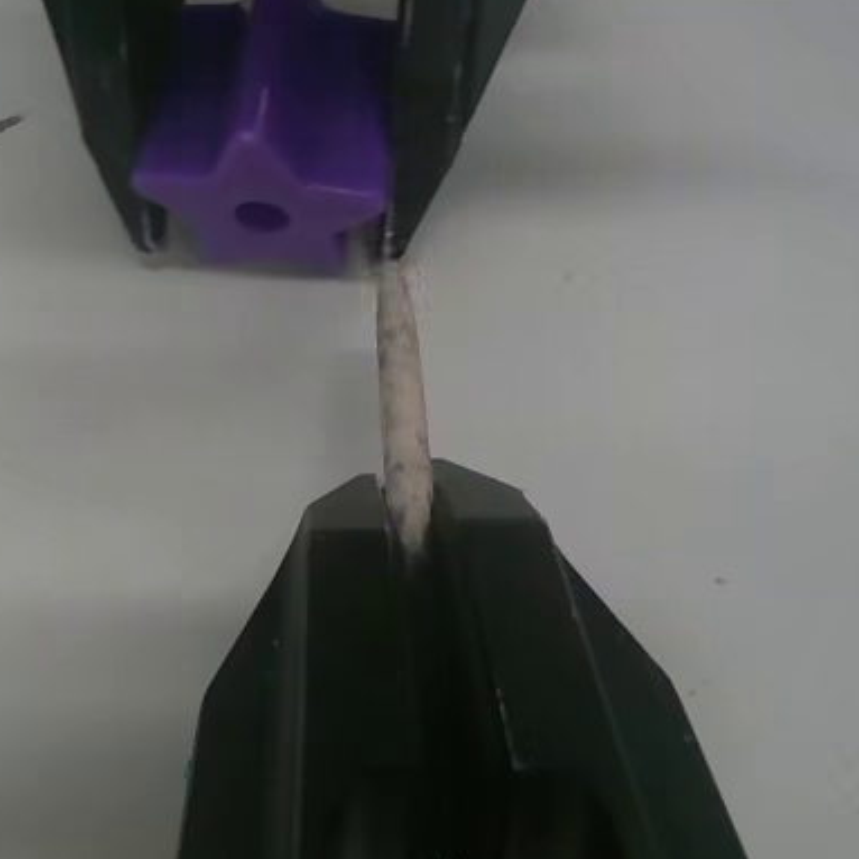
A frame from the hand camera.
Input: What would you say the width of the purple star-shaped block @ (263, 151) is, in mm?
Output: 31mm
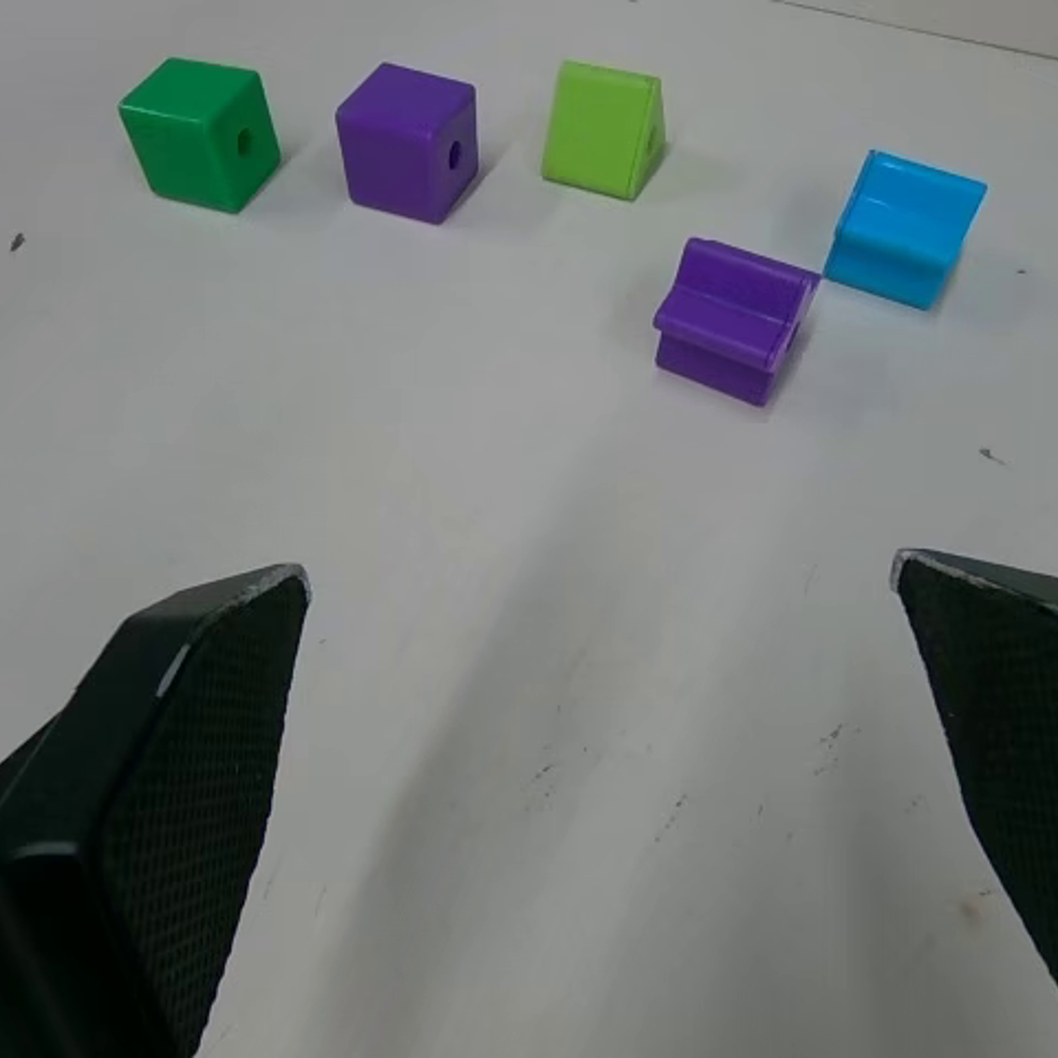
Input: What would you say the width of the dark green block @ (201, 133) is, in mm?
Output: 38mm
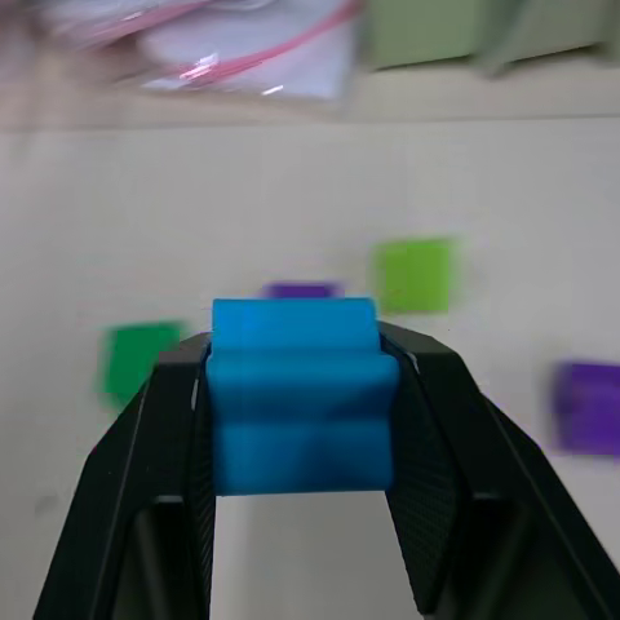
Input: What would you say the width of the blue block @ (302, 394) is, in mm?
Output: 28mm
